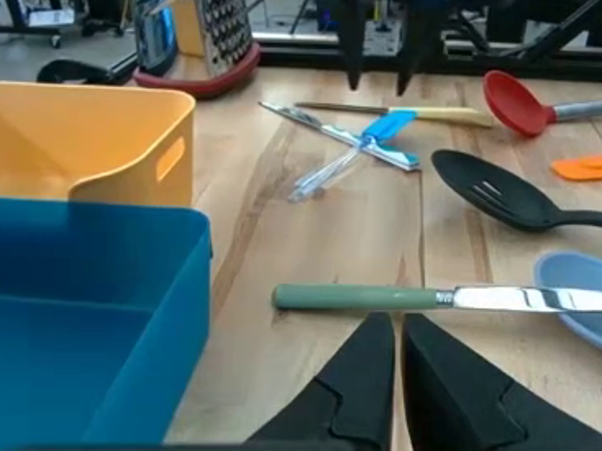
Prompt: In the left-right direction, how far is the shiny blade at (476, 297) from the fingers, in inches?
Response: Right: 2.3 in.

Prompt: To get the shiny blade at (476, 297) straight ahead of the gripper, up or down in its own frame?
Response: Down.

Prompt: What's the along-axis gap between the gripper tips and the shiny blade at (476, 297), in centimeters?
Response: 16.6 cm.

